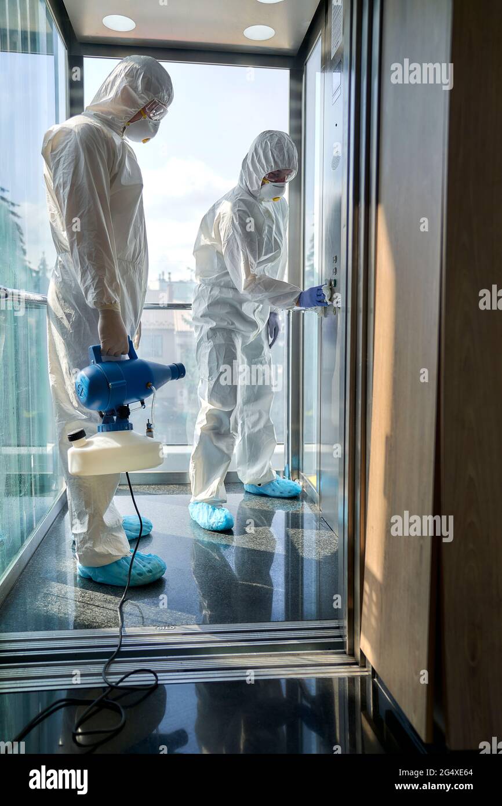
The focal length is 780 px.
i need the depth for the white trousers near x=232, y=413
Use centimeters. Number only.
339
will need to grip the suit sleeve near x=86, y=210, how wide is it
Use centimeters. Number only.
14
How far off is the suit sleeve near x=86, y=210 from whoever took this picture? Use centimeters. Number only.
235
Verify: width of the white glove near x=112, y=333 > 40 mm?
yes
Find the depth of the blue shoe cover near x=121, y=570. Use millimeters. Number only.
2687
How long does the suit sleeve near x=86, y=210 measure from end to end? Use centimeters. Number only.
55
